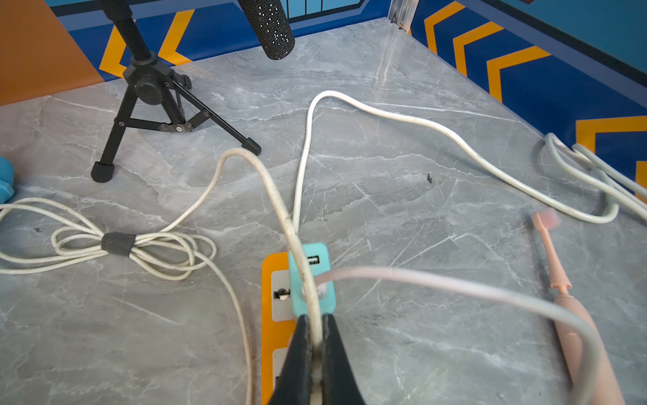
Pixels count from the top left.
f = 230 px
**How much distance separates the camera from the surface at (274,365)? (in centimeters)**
15.1 cm

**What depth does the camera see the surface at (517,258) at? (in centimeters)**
22.9 cm

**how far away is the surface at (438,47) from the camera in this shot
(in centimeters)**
48.3 cm

